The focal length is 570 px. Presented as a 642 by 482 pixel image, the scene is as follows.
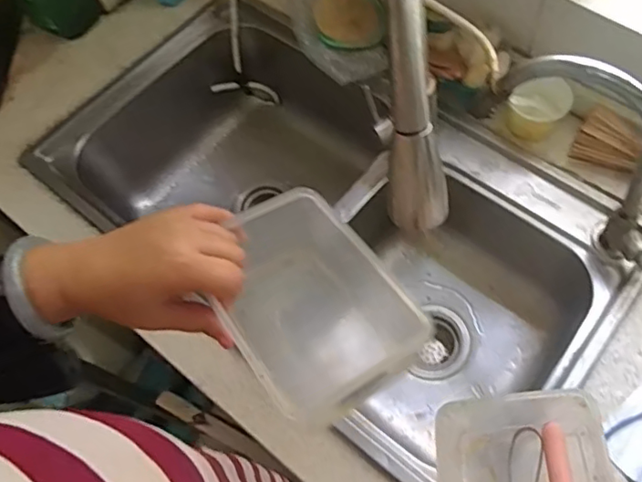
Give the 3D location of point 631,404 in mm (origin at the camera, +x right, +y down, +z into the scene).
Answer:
(338, 177, 579)

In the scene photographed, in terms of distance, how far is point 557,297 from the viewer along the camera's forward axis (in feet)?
2.527

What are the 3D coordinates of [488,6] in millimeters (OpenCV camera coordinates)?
(221, -305, 712)

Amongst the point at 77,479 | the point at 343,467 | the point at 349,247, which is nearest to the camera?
the point at 77,479

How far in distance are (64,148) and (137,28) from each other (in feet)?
0.826

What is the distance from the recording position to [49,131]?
2.918 feet

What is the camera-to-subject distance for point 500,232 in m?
0.827

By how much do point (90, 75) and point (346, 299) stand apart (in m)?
0.545

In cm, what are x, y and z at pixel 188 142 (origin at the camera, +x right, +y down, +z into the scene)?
(-22.6, -17.4, 103.1)

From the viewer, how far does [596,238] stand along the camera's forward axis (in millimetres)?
675

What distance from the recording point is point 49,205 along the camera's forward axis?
2.776 ft

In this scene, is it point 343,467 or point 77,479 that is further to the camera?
point 343,467

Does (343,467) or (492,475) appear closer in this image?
(492,475)

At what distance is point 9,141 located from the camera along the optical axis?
89.6 cm

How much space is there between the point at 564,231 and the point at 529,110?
0.534 ft

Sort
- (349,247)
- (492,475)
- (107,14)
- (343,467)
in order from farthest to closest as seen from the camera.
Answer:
1. (107,14)
2. (349,247)
3. (343,467)
4. (492,475)

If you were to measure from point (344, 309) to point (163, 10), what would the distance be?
23.57 inches

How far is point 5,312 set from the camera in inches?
16.31

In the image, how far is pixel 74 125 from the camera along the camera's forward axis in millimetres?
887

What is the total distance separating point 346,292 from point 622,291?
375 millimetres

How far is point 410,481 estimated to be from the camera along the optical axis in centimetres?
58.2

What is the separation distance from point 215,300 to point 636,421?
462 mm

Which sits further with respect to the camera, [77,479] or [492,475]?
[492,475]
